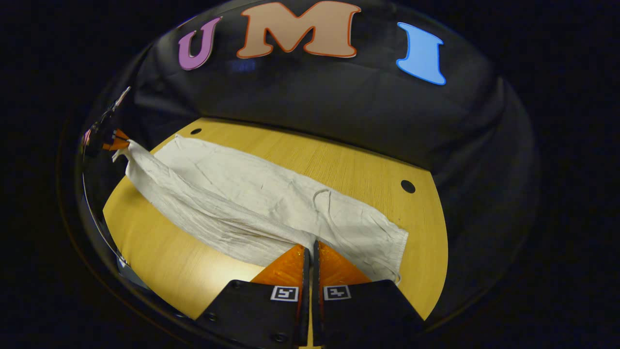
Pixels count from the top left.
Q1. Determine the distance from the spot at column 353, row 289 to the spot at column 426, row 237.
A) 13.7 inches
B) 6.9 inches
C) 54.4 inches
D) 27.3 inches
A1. A

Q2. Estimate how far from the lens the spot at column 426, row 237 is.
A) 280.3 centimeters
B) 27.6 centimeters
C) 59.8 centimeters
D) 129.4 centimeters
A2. B

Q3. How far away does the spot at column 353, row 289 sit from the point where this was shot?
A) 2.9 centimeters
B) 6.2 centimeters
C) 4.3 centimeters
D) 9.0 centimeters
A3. B

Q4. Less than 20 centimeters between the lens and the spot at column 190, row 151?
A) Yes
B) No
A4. B

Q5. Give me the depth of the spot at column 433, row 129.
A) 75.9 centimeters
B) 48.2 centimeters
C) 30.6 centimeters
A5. C

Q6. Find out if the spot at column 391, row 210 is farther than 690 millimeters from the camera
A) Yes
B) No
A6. B

